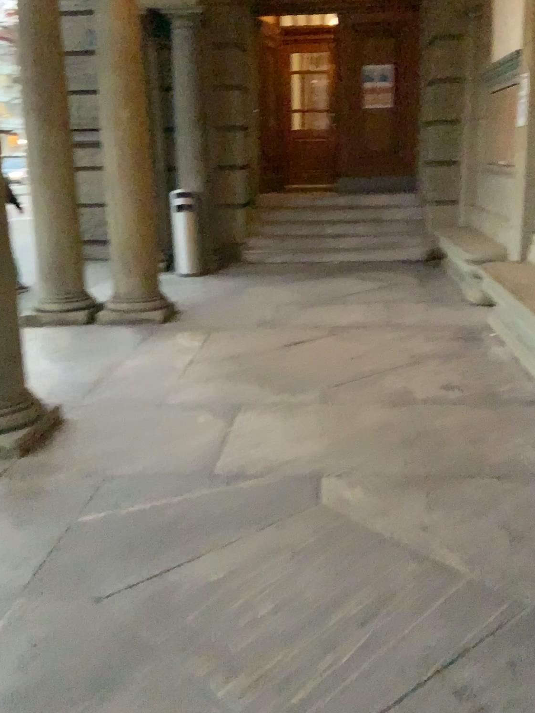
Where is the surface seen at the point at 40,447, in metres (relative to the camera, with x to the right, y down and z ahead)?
(-1.13, 0.45, 3.88)

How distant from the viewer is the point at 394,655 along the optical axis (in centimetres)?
226

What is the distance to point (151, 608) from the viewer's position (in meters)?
2.53

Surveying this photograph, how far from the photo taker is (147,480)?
138 inches

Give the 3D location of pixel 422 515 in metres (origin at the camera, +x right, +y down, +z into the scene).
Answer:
(0.62, 0.64, 3.06)

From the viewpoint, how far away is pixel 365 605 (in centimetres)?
250

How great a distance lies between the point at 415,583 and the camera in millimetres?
2607

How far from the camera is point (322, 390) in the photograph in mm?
4583

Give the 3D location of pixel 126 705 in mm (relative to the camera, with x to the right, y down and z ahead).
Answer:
(-376, 930, 2109)

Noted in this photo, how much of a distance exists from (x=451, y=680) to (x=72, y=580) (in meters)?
1.32

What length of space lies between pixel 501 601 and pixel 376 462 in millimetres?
1170

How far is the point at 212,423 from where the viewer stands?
4.14 m

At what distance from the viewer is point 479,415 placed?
4.12 m

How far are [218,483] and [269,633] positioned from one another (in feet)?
3.62

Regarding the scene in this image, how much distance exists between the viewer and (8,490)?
344cm
